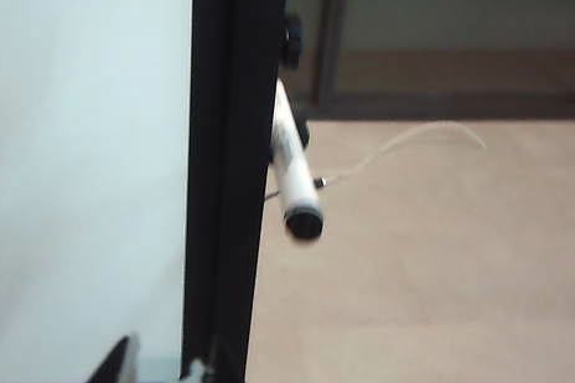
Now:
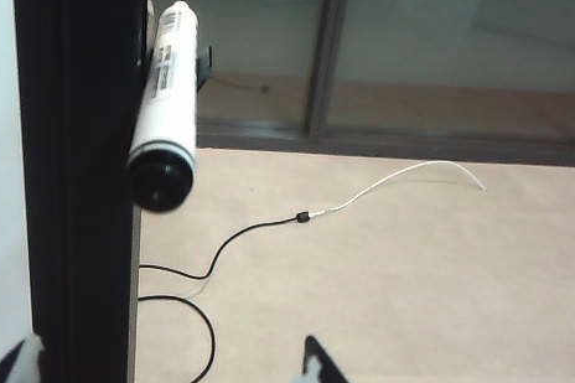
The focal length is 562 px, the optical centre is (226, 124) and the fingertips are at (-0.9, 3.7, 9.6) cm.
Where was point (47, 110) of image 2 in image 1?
[210, 172]
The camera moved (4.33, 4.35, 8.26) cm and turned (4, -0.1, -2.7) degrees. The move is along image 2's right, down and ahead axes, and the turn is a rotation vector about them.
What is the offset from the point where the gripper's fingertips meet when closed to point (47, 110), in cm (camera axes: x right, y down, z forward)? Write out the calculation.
Match in image 1: (210, 172)
Lens distortion: small
Corrected for the turn = (210, 172) rotated by (-4, 0.1, 2.7) degrees = (208, 211)
Shift in x = 208 - 47 = 161 px
Pixels from centre = 208 - 226 = -18 px
Depth = (focal length * move right - pixels from centre * move ahead) / shift = (562 * 4.33 - (-18) * 8.26) / 161 = (2433.46 - (-148.68)) / 161 = 2582.14 / 161 = 16.0 cm
Right of the camera = (x - centre x) * depth / focal length = (47 - 226) * 16.0 / 562 = -5.1 cm
Down from the camera = (y - centre y) * depth / focal length = (110 - 124) * 16.0 / 562 = -0.4 cm
From the fingertips = (right, down, depth) - fingertips = (-5.1, -0.4, 16.0) - (-0.9, 3.7, 9.6) = (-4.2, -4.1, 6.4) cm
Between the fingers? no
